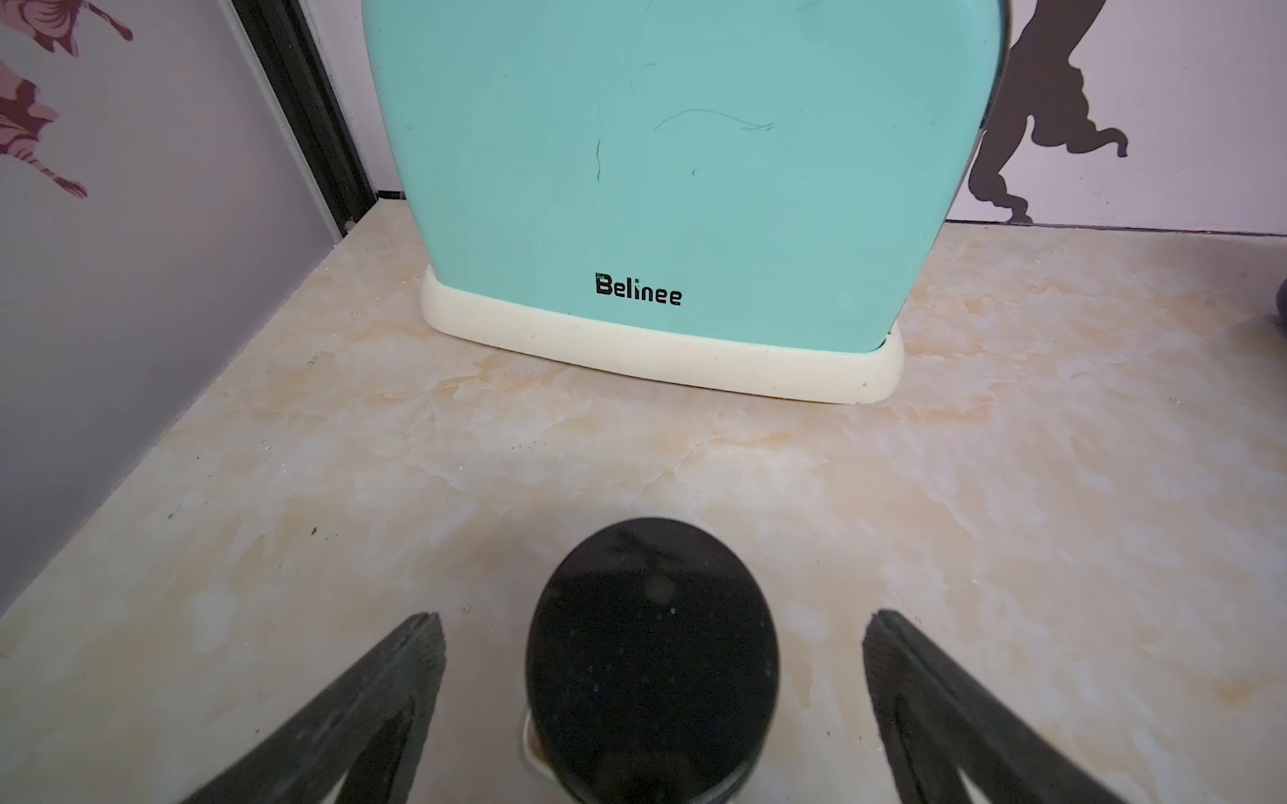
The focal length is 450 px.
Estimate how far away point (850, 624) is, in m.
0.174
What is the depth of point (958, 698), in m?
0.070
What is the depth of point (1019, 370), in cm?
27.8
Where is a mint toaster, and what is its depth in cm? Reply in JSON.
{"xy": [661, 173], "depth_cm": 17.5}
